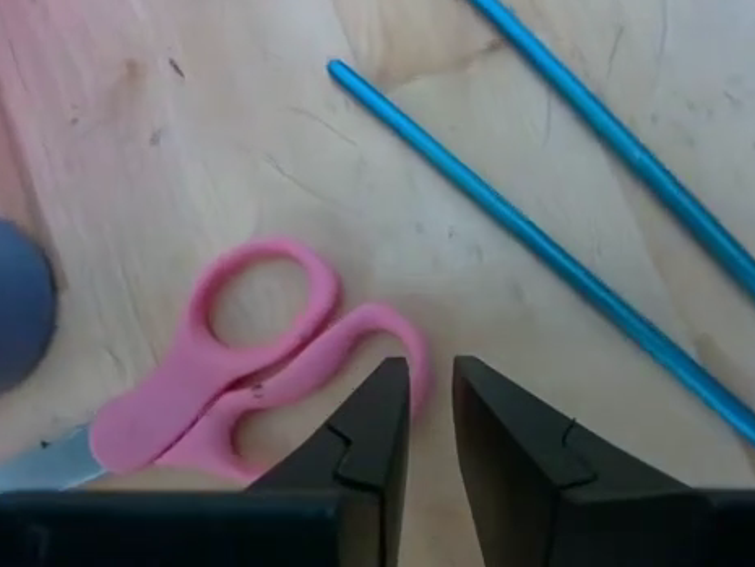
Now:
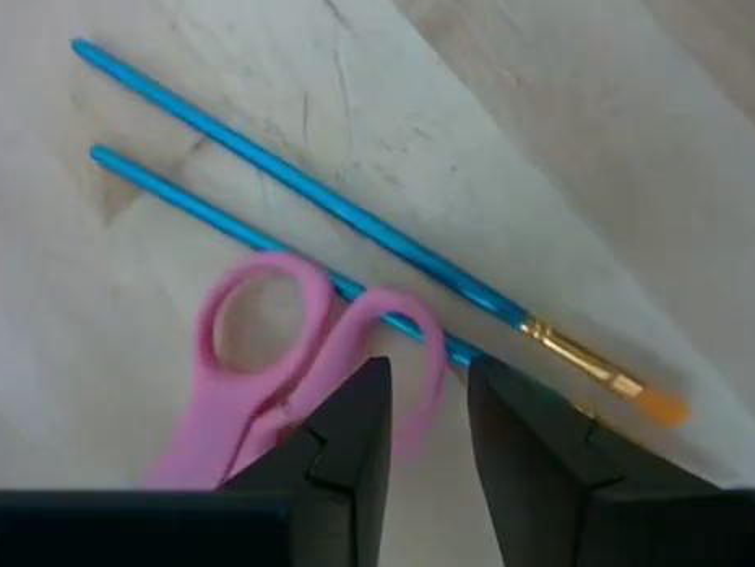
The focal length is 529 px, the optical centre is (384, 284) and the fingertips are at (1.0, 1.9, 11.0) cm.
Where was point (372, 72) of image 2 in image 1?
[698, 25]
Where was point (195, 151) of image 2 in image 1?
[488, 52]
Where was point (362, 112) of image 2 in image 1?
[675, 62]
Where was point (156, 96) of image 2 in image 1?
out of view
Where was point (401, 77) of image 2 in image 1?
[728, 39]
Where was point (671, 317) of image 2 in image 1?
out of view
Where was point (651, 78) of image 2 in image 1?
out of view
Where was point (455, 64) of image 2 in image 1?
out of view
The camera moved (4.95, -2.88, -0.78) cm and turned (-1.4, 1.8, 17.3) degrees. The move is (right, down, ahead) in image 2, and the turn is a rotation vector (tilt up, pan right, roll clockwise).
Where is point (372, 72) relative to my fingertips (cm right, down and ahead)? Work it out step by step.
Same point in image 1: (698, 25)
Lens distortion: small
Without the rotation = (698, 25) rotated by (1.4, -1.8, -17.3) degrees = (588, -66)
Parallax in x = 588 − 372 = 216 px
Pixels from centre = 588 − 384 = 204 px
Depth = (focal length × move right − pixels from centre × move ahead) / parallax = (529 × 4.95 − 204 × (-0.78)) / 216 = (2618.55 − (-159.12)) / 216 = 2777.67 / 216 = 12.9 cm
Right of the camera = (x − centre x) × depth / focal length = (372 − 384) × 12.9 / 529 = -0.3 cm
Down from the camera = (y − centre y) × depth / focal length = (72 − 284) × 12.9 / 529 = -5.2 cm
From the fingertips = (right, down, depth) − fingertips = (-0.3, -5.2, 12.9) − (1.0, 1.9, 11.0) = (-1.3, -7.1, 1.9) cm
Would the fingertips close on that exact spot? no
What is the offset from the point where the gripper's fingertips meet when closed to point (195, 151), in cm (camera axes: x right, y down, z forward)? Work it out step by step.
Same point in image 1: (488, 52)
Lens distortion: small
Without the rotation = (488, 52) rotated by (1.4, -1.8, -17.3) degrees = (396, 19)
Parallax in x = 396 − 195 = 201 px
Pixels from centre = 396 − 384 = 12 px
Depth = (focal length × move right − pixels from centre × move ahead) / parallax = (529 × 4.95 − 12 × (-0.78)) / 201 = (2618.55 − (-9.36)) / 201 = 2627.91 / 201 = 13.1 cm
Right of the camera = (x − centre x) × depth / focal length = (195 − 384) × 13.1 / 529 = -4.7 cm
Down from the camera = (y − centre y) × depth / focal length = (151 − 284) × 13.1 / 529 = -3.3 cm
From the fingertips = (right, down, depth) − fingertips = (-4.7, -3.3, 13.1) − (1.0, 1.9, 11.0) = (-5.7, -5.2, 2.1) cm
Would the fingertips close on that exact spot? no
